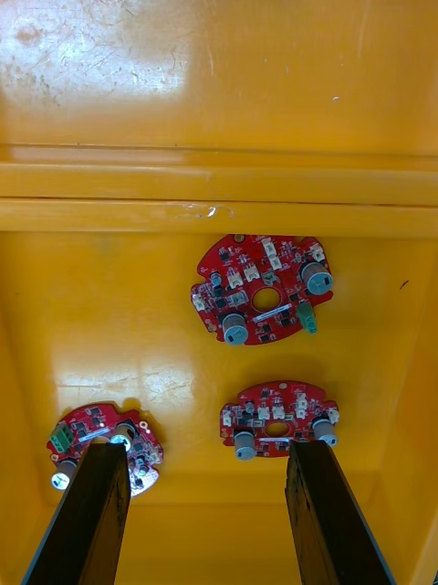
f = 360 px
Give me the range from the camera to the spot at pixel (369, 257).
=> It's roughly 23.9 centimetres from the lens.
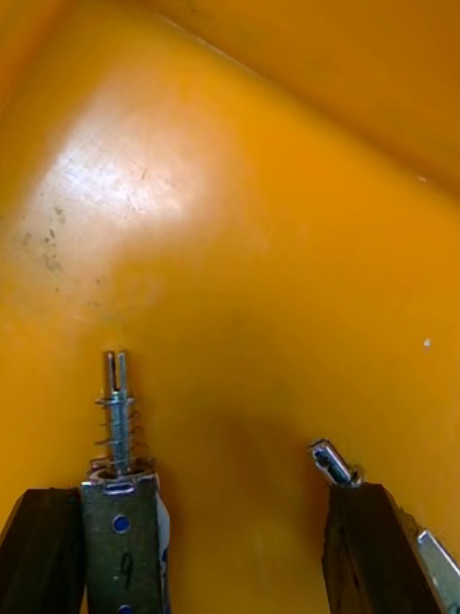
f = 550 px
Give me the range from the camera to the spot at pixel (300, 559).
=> It's roughly 12.3 centimetres from the lens.
